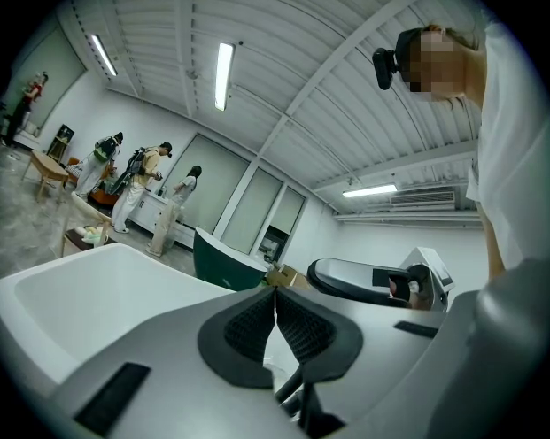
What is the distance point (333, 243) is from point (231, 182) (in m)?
3.576

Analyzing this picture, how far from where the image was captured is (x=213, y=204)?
117.41 inches

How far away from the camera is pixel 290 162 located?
10.411 ft

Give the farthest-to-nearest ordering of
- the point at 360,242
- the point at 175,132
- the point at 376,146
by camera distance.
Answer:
the point at 360,242 → the point at 175,132 → the point at 376,146

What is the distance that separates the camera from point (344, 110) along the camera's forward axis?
4.654 ft

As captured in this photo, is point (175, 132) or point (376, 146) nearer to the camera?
point (376, 146)

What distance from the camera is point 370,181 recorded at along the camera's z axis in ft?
7.959

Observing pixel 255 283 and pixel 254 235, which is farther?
pixel 254 235

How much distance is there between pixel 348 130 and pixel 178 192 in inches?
110.30

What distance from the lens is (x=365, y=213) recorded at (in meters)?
3.176

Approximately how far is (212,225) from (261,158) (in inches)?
83.12

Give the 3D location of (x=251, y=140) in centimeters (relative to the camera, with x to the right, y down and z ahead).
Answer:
(-55.0, -191.1, 292.6)

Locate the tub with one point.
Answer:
[71,294]

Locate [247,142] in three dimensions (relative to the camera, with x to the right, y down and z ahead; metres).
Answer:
(-0.666, -1.874, 2.976)

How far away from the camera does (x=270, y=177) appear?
11.525 ft

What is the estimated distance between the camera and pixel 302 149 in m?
2.553

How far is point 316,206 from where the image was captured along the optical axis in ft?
12.922

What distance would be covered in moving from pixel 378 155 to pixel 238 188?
2930 millimetres
